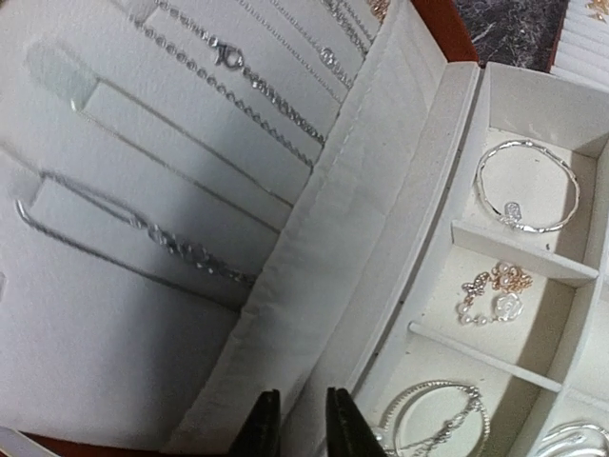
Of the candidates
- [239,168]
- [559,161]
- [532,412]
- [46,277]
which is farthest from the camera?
[559,161]

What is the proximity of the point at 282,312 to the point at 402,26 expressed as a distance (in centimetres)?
13.2

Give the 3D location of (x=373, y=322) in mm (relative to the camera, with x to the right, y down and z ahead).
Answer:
(31, 38, 127)

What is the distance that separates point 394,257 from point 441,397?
89 millimetres

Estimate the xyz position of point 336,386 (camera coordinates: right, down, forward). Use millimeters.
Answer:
(17, 65, 124)

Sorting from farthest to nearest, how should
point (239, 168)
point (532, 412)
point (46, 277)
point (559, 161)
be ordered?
point (559, 161), point (532, 412), point (239, 168), point (46, 277)

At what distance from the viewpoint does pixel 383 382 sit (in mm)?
153

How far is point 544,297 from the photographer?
139 mm

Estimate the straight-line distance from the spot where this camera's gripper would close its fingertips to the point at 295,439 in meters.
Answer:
0.05

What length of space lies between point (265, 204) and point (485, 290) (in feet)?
0.43

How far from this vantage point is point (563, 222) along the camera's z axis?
0.459 feet

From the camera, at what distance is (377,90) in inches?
4.67

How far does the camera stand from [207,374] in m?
0.10

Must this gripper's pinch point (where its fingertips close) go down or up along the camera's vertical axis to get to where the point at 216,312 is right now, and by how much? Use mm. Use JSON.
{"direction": "up", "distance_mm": 28}

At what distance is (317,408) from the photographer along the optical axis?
0.12m

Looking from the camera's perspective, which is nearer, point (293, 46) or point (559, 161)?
point (293, 46)

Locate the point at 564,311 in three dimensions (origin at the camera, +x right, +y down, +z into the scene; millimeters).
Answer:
(145, 44, 131)

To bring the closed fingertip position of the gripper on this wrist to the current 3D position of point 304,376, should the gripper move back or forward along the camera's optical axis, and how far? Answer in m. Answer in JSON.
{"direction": "forward", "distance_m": 0.036}

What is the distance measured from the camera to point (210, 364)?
0.10 m

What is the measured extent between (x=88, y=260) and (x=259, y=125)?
6.1cm

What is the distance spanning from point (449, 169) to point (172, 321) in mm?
125

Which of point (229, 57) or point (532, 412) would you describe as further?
point (532, 412)

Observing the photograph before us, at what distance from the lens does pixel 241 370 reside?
10.8 cm

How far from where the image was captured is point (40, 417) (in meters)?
0.06

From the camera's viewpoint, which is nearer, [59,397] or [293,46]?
[59,397]

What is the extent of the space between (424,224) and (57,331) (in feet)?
0.44

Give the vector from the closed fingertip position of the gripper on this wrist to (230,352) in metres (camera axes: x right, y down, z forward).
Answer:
(-0.025, -0.012, 0.011)
